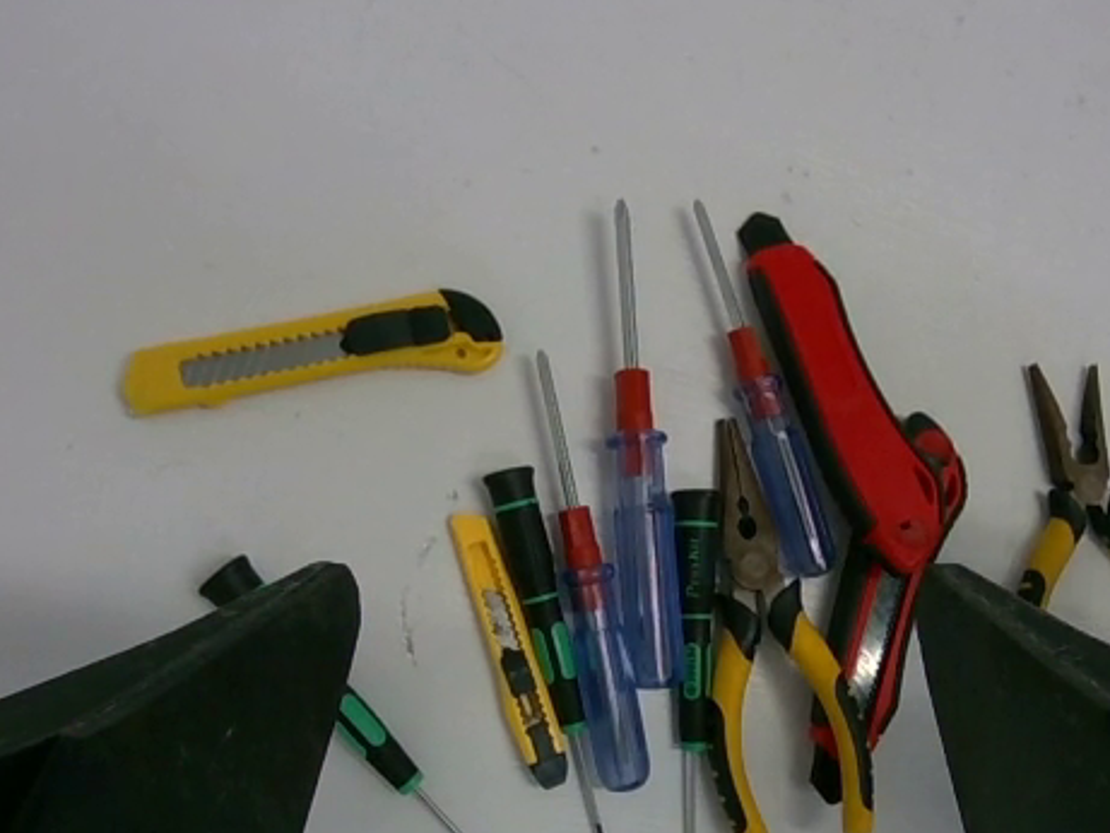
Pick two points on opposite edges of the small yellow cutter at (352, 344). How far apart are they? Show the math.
Actual size ≈ 12.4 cm
Opposite edges: (124, 373), (497, 326)
Apparent size = √((497 − 124)² + (373 − 326)²) = 376 px
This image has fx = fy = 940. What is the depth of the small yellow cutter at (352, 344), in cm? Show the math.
Depth = focal length × actual size / apparent size = 940 × 12.4 / 376 = 31.0 cm
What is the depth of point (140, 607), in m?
0.303
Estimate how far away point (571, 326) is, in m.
0.363
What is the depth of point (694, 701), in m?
0.346
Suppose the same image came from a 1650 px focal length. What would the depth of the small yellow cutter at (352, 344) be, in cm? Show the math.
Depth = focal length × actual size / apparent size = 1650 × 12.4 / 376 = 54.4 cm
